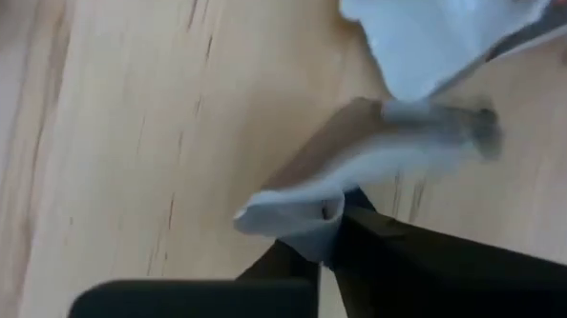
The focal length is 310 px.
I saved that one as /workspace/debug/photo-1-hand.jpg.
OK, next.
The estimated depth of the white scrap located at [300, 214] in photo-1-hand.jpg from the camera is 4 inches.
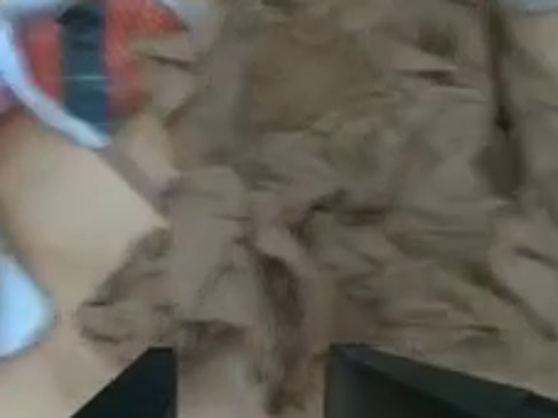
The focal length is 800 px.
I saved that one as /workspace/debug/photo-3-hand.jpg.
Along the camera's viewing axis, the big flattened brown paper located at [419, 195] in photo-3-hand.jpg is 9 inches out.
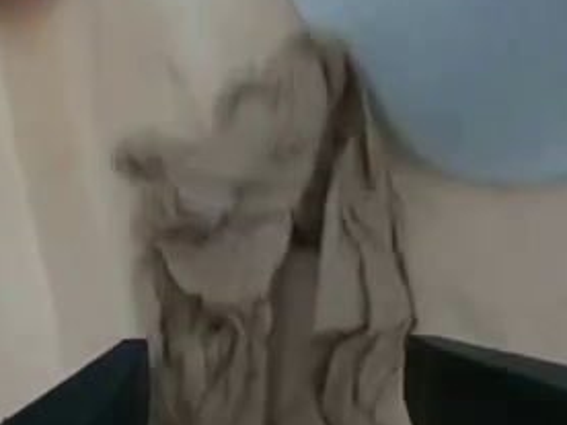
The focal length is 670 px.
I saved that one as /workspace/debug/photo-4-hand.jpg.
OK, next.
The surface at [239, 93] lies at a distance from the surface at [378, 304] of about 2 inches.
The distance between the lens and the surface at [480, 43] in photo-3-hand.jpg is 10 inches.
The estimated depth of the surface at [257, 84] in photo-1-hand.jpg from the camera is 4 inches.
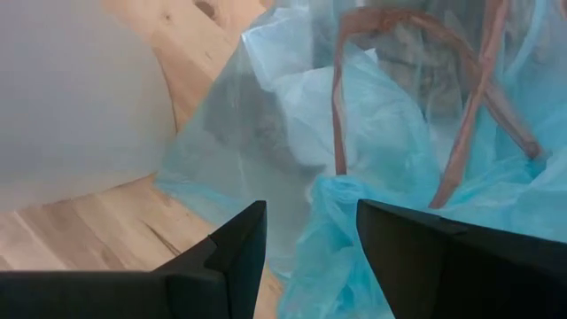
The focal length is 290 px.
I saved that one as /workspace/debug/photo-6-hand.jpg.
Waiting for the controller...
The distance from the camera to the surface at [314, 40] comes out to 7 inches.
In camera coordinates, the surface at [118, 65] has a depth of 12 inches.
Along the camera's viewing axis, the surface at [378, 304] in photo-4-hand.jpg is 5 inches out.
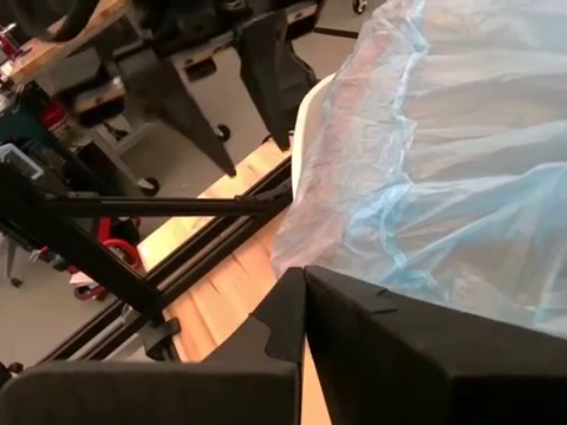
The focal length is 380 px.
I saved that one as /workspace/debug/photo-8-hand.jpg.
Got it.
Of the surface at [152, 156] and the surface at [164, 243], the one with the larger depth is the surface at [152, 156].
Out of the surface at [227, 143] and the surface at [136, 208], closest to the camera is the surface at [136, 208].
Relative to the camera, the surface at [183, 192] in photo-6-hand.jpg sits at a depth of 12 inches.
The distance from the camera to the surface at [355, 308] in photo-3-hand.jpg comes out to 9 inches.
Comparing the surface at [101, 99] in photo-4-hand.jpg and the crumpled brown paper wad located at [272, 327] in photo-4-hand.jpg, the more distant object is the surface at [101, 99] in photo-4-hand.jpg.
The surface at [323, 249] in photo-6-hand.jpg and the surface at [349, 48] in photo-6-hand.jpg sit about 5 inches from each other.
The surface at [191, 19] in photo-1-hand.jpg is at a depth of 4 inches.
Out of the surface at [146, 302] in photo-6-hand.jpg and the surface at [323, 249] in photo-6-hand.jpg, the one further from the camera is the surface at [323, 249] in photo-6-hand.jpg.
